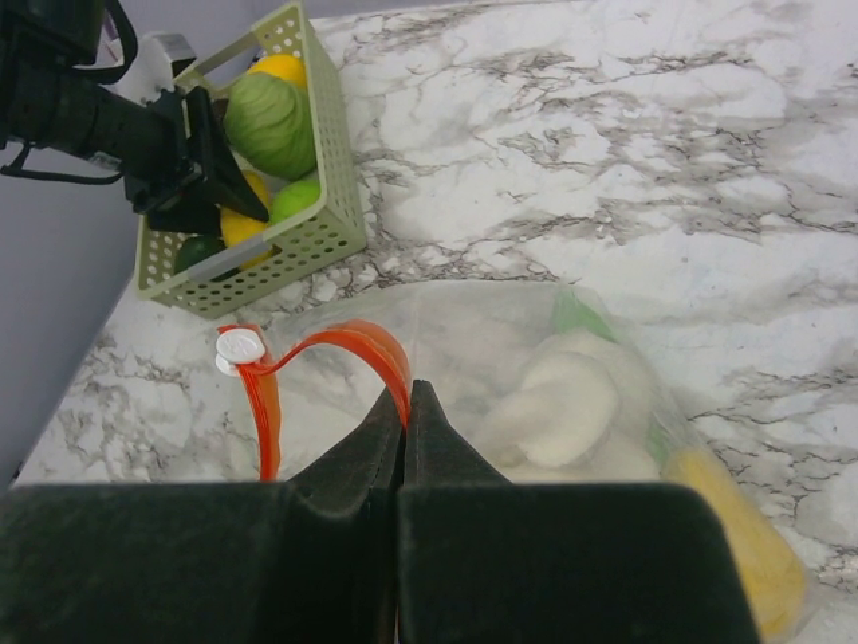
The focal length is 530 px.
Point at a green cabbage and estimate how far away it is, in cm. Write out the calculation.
Pixel: (266, 121)
Edges: (270, 75), (270, 173)
Size in the image = 173 - 75 = 98 px
Physical size ≈ 8.4 cm
Distance from the camera = focal length × physical size / size in the image = 530 × 8.4 / 98 = 45.4 cm
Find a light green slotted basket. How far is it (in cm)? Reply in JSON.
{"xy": [319, 235], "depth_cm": 44.8}
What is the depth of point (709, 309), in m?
0.34
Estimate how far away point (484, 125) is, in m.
0.49
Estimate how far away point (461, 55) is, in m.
0.54
